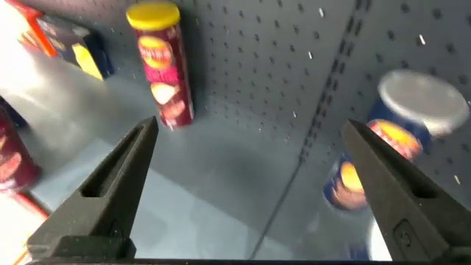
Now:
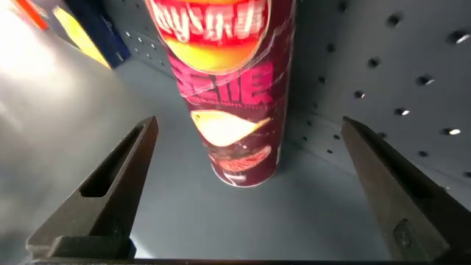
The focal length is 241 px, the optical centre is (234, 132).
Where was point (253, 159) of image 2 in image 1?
[177, 109]
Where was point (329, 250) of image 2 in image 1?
[212, 150]
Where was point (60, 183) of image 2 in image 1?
[77, 134]
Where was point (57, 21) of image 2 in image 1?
[72, 51]
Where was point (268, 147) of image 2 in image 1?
[182, 102]
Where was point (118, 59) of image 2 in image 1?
[107, 74]
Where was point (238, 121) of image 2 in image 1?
[168, 87]
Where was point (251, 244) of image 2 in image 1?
[178, 151]
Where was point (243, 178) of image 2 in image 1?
[175, 123]
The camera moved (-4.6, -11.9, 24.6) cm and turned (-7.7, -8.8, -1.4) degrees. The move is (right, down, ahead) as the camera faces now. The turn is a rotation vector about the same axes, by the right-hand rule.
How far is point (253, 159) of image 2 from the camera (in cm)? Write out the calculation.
In image 1: (177, 109)
Lens distortion: small
With the camera's turn undone = (177, 109) rotated by (7.7, 8.8, 1.4) degrees = (215, 76)
Shift in y = 76 - 159 = -83 px
Pixels from centre = 76 - 132 = -56 px
Depth = (focal length * move down - pixels from centre * move ahead) / shift = (241 * (-11.9) - (-56) * 24.6) / (-83) = (-2867.9 - (-1377.6)) / (-83) = -1490.3 / (-83) = 18.0 cm
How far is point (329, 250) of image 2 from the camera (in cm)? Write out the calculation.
In image 1: (212, 150)
Lens distortion: small
With the camera's turn undone = (212, 150) rotated by (7.7, 8.8, 1.4) degrees = (249, 117)
Shift in y = 117 - 250 = -133 px
Pixels from centre = 117 - 132 = -15 px
Depth = (focal length * move down - pixels from centre * move ahead) / shift = (241 * (-11.9) - (-15) * 24.6) / (-133) = (-2867.9 - (-369)) / (-133) = -2498.9 / (-133) = 18.8 cm
